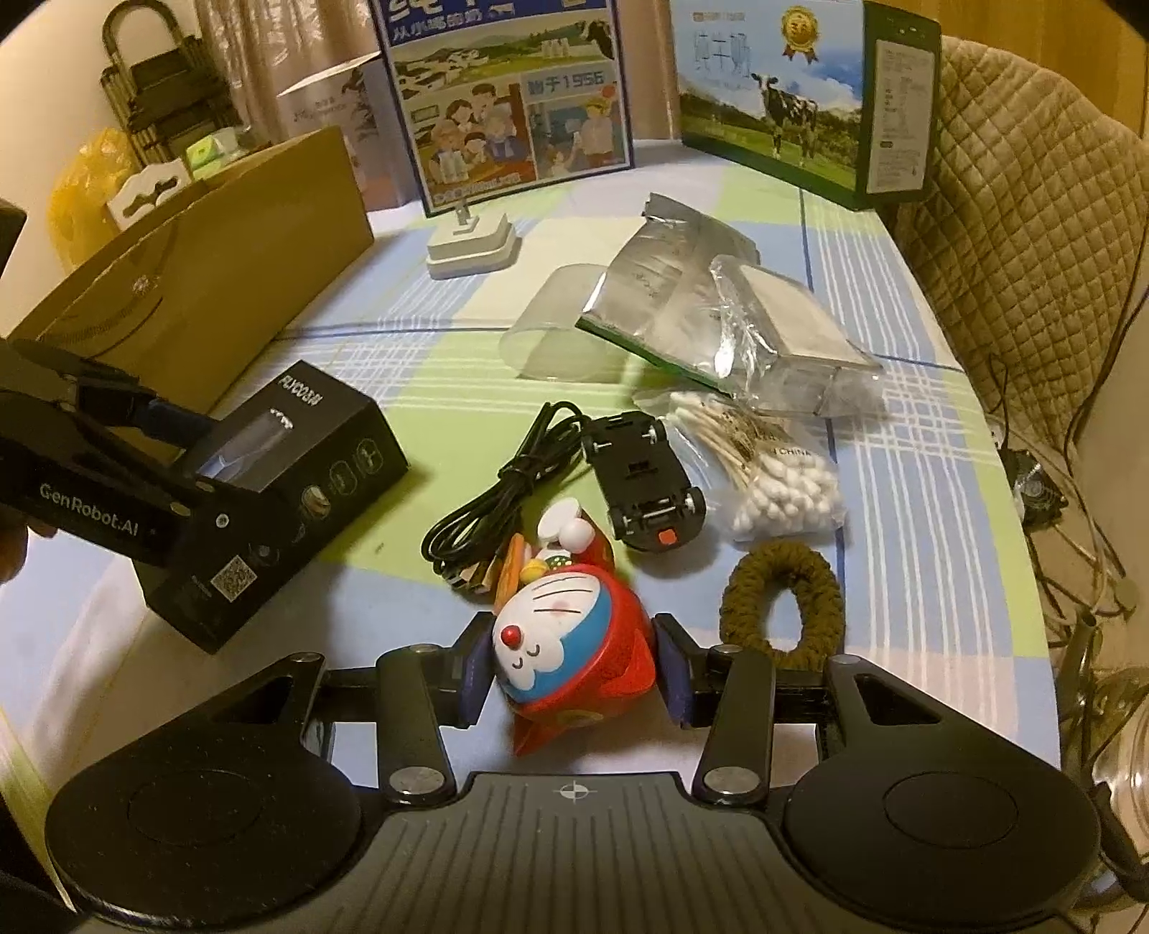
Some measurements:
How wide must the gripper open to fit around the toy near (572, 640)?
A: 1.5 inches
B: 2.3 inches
A
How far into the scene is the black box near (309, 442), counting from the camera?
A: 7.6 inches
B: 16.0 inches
A
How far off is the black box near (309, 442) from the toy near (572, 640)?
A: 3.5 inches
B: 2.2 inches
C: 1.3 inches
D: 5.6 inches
D
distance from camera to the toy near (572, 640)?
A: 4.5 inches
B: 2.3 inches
A
